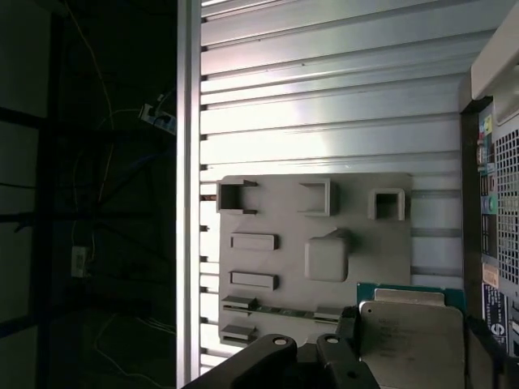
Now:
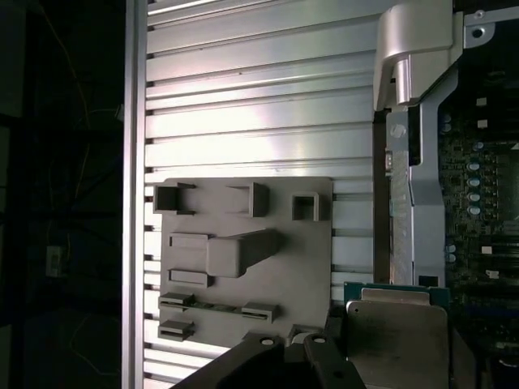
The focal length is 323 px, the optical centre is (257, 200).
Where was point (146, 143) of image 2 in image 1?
[201, 139]
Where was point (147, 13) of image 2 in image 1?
[201, 4]
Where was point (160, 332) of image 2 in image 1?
[223, 338]
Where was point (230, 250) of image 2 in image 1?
[335, 251]
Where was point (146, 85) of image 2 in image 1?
[200, 79]
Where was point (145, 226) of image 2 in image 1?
[200, 226]
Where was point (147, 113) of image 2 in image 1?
[201, 108]
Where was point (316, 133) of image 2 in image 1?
[390, 126]
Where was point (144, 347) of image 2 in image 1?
[201, 352]
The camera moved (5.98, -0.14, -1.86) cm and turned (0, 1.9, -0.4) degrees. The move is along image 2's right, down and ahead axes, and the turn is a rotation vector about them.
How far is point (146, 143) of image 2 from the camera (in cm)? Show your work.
In image 1: (201, 139)
Lens distortion: small
Corrected for the turn = (201, 139) rotated by (0, -1.9, 0.4) degrees = (190, 138)
Disparity in x = 190 - 146 = 44 px
Pixels from centre = 190 - 257 = -67 px
Depth = (focal length · move right - pixels from centre · move ahead) / disparity = (323 · 5.98 - (-67) · (-1.86)) / 44 = (1931.54 - 124.62) / 44 = 1806.92 / 44 = 41.1 cm
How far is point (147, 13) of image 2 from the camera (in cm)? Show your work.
In image 1: (201, 4)
Lens distortion: small
Corrected for the turn = (201, 4) rotated by (0, -1.9, 0.4) degrees = (191, 2)
Disparity in x = 191 - 147 = 44 px
Pixels from centre = 191 - 257 = -66 px
Depth = (focal length · move right - pixels from centre · move ahead) / disparity = (323 · 5.98 - (-66) · (-1.86)) / 44 = (1931.54 - 122.76) / 44 = 1808.78 / 44 = 41.1 cm
